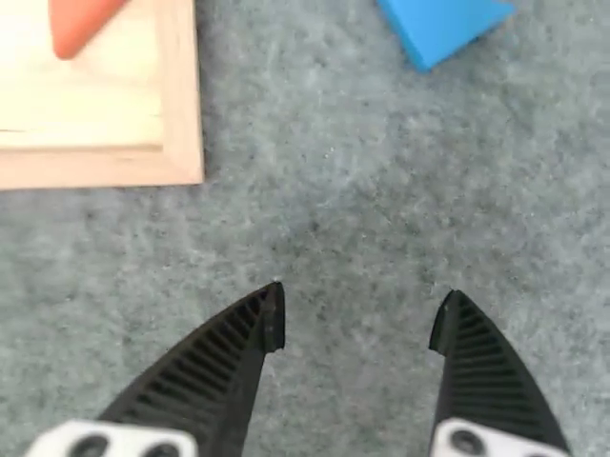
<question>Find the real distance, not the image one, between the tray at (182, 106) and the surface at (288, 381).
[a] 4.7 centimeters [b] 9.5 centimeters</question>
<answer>b</answer>
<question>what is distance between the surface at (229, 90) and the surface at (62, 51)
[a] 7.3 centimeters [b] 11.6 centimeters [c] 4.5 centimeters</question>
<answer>c</answer>
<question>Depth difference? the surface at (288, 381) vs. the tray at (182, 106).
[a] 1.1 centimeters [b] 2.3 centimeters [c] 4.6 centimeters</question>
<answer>b</answer>
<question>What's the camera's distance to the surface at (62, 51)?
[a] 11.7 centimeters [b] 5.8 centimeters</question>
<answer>a</answer>
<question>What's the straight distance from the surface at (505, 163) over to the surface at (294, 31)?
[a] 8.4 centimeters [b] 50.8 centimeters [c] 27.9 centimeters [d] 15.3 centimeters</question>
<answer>a</answer>
